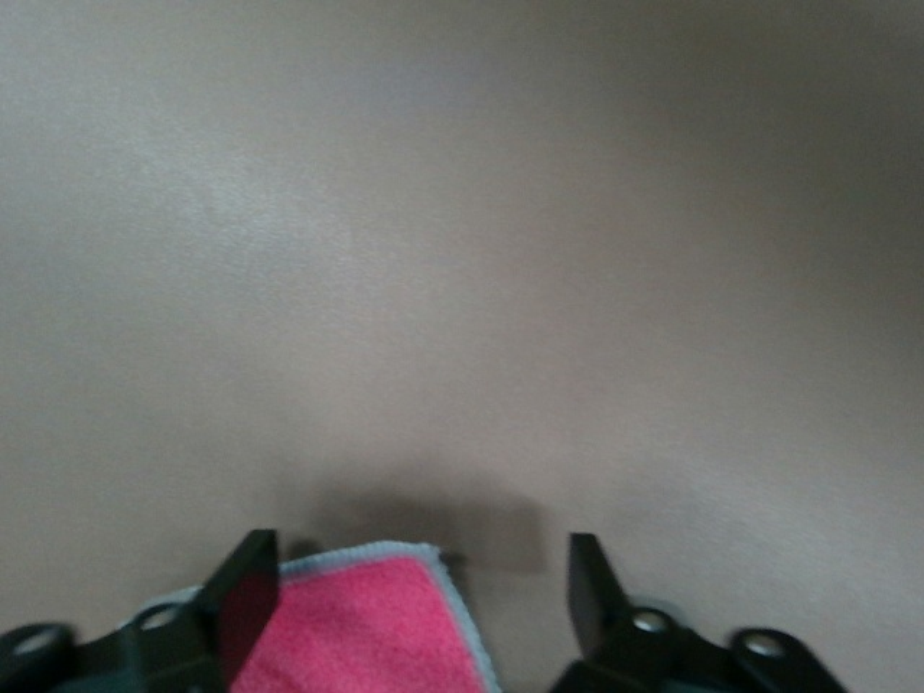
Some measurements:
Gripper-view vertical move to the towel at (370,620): down
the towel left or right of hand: left
